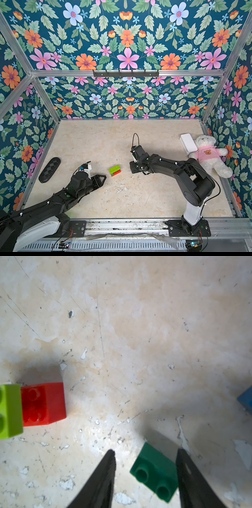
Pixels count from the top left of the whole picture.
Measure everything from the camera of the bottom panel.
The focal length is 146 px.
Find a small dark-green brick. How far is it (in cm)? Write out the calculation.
Position in the image: (154, 475)
Edge pixels: (146, 486), (167, 457)
Span in pixels = √((167 − 146)² + (486 − 457)²) = 36 px
Real span ≈ 2.4 cm
Distance = focal length × real span ÷ span in pixels = 146 × 2.4 ÷ 36 = 9.7 cm
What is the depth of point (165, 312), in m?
0.117
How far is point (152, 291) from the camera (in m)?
0.119
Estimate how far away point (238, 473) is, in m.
0.103
